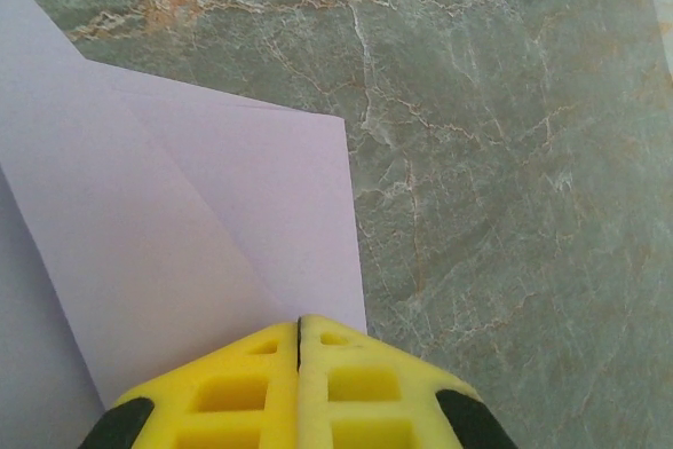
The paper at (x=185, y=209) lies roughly 0.037 m from the fingertips.
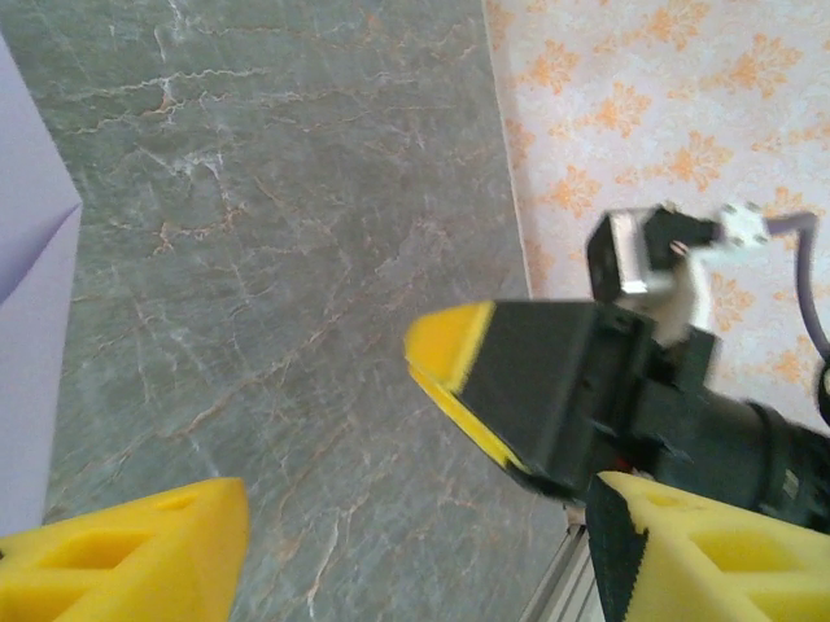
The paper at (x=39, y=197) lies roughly 0.147 m from the fingertips.
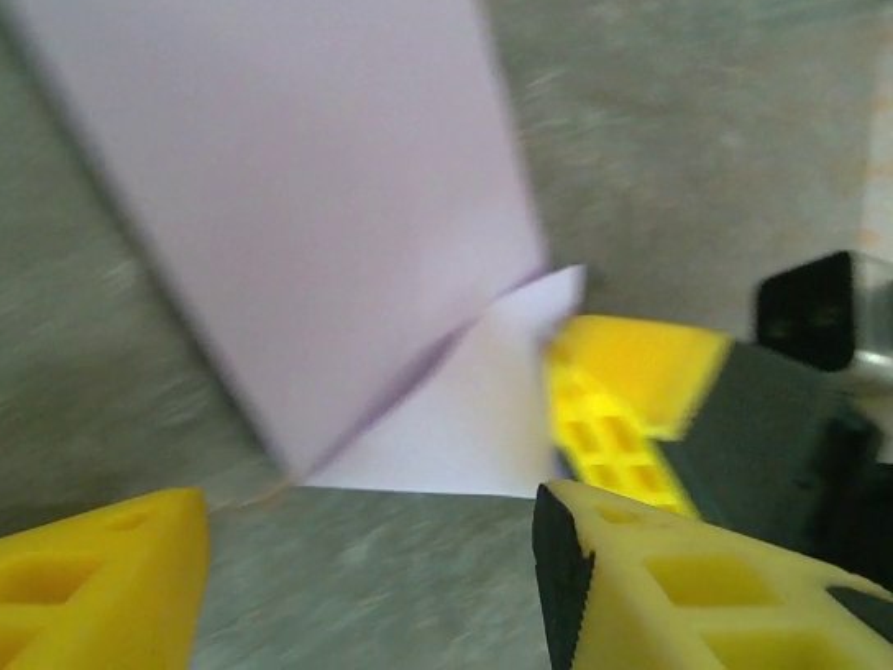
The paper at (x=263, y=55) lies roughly 0.079 m from the fingertips.
